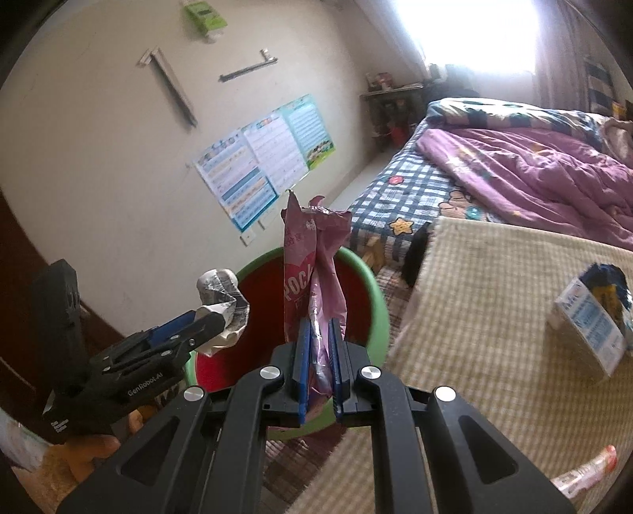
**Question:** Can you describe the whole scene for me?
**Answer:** A black gripper holds a crumpled pink wrapper over a red bin with a green rim in a bedroom, while a second gripper at the left holds a crumpled piece of light-coloured material. A checked mat with a box and a small packet on it lies to the right, in front of a bed with a purple blanket. Printed sheets hang on the pale wall, and bright light comes through a window at the back.

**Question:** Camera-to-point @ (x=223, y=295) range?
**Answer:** around 21 centimeters

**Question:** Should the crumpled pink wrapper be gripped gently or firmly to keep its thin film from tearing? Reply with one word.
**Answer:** Gently

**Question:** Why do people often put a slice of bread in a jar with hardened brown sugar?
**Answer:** The sugar takes up moisture from the bread and becomes soft again.

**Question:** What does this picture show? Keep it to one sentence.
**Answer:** It shows robot-style grippers in a bedroom holding crumpled litter near a round bin, with a bed and a checked mat close by.

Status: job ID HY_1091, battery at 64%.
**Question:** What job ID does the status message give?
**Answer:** Job ID HY_1091

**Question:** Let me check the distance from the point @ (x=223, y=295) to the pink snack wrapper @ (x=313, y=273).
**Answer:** around 11 centimeters

